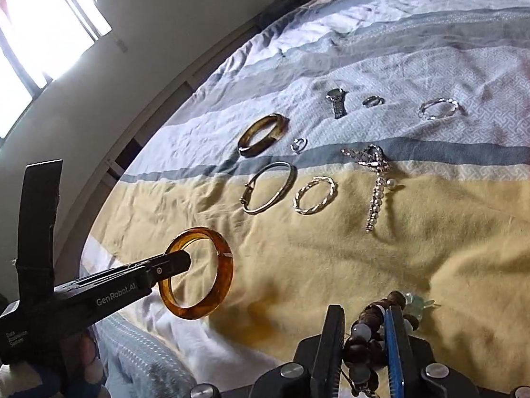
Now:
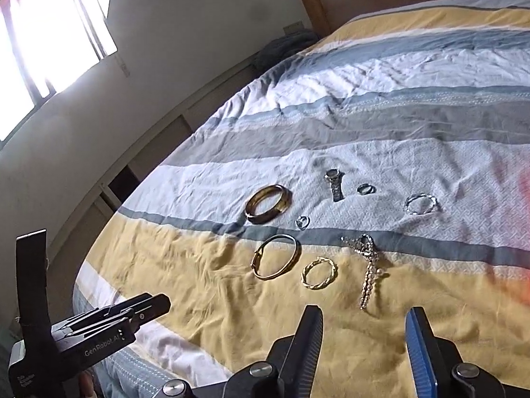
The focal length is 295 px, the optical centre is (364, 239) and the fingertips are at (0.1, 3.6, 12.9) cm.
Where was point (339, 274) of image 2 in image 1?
[340, 193]
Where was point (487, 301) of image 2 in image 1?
out of view
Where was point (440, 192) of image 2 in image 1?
[462, 95]
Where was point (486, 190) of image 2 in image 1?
[518, 91]
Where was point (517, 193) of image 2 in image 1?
out of view
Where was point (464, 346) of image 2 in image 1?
[511, 278]
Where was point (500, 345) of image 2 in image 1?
out of view
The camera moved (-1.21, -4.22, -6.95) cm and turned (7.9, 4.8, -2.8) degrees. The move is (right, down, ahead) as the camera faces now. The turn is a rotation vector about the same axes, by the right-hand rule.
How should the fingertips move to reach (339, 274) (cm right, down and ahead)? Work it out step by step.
In image 1: (340, 193)
Lens distortion: small
Corrected for the turn = (340, 193) rotated by (-7.9, -4.8, 2.8) degrees = (317, 232)
Shift in y = 232 - 274 = -42 px
Pixels from centre = 232 - 239 = -7 px
Depth = (focal length * move down - pixels from centre * move ahead) / shift = (295 * (-4.22) - (-7) * (-6.95)) / (-42) = (-1244.9 - 48.65) / (-42) = -1293.55 / (-42) = 30.8 cm
Right of the camera = (x - centre x) * depth / focal length = (339 - 364) * 30.8 / 295 = -2.6 cm
Down from the camera = (y - centre y) * depth / focal length = (274 - 239) * 30.8 / 295 = 3.7 cm
From the fingertips = (right, down, depth) - fingertips = (-2.6, 3.7, 30.8) - (0.1, 3.6, 12.9) = (-2.7, 0.1, 17.9) cm
Would the fingertips close on that exact spot? no
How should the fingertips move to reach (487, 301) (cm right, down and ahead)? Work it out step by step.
In image 1: out of view, so can't triangulate
Depth: about 23.7 cm
Right of the camera: about 10.7 cm
Down from the camera: about 5.4 cm
From the fingertips = (right, down, depth) - fingertips = (10.7, 5.4, 23.7) - (0.1, 3.6, 12.9) = (10.6, 1.8, 10.8) cm
Would the fingertips close on that exact spot? no
